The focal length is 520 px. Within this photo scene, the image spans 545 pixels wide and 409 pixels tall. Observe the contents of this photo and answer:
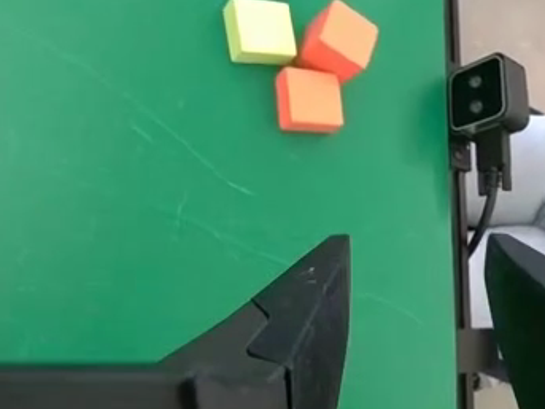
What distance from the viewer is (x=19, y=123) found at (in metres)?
0.216

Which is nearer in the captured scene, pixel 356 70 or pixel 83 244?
pixel 83 244

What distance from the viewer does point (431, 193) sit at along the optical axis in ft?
0.993

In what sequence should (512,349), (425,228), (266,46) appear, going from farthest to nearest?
(425,228) > (266,46) > (512,349)

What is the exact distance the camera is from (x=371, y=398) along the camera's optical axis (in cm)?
25.9

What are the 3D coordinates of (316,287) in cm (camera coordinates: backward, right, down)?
(-8.1, 0.7, 1.3)

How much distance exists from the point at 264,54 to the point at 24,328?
15.1cm

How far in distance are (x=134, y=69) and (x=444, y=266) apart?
19.7 cm

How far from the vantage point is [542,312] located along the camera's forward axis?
0.241 feet

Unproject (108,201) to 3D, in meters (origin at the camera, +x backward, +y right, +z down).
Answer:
(-0.224, -0.065, -0.002)

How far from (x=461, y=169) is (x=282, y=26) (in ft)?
0.491

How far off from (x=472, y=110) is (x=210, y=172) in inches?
6.73

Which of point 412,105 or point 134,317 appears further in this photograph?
point 412,105

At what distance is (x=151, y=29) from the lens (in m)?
0.245

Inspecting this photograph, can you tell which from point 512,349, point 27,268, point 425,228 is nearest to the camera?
point 512,349

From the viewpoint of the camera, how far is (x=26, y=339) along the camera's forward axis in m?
0.204

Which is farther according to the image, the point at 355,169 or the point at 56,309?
the point at 355,169

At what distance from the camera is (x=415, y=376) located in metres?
0.272

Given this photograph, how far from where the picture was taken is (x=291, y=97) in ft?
0.842

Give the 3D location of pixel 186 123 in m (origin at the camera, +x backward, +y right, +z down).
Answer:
(-0.244, -0.038, -0.037)

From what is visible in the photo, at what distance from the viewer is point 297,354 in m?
0.064

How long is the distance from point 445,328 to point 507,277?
217 millimetres

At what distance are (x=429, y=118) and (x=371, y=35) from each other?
76 millimetres
